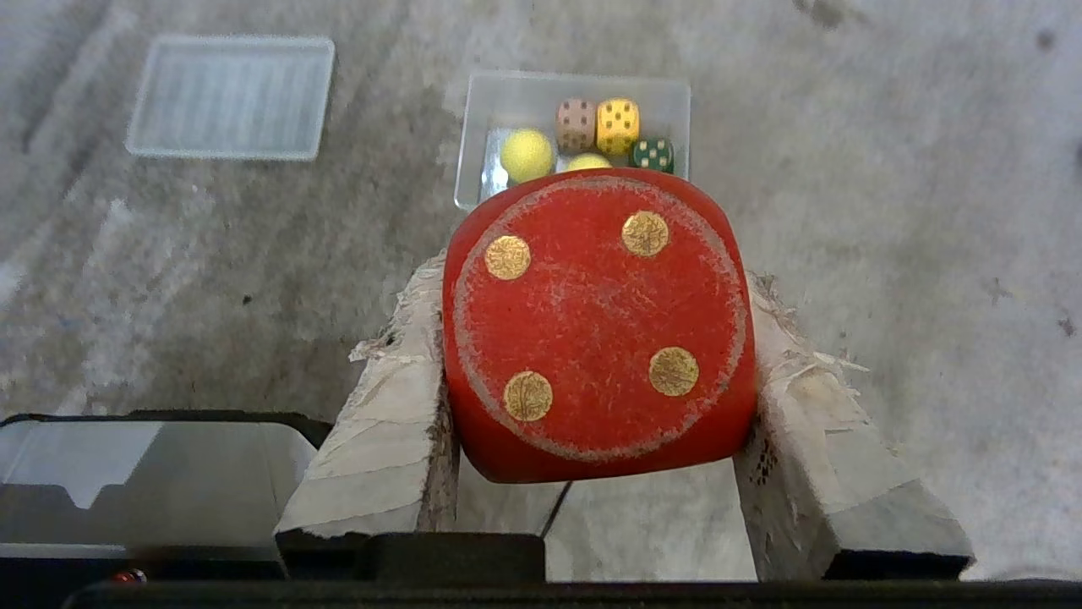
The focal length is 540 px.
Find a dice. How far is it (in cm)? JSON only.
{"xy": [618, 111], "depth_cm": 66.4}
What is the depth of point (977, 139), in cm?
69.4
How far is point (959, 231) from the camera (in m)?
0.67
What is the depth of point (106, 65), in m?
0.79
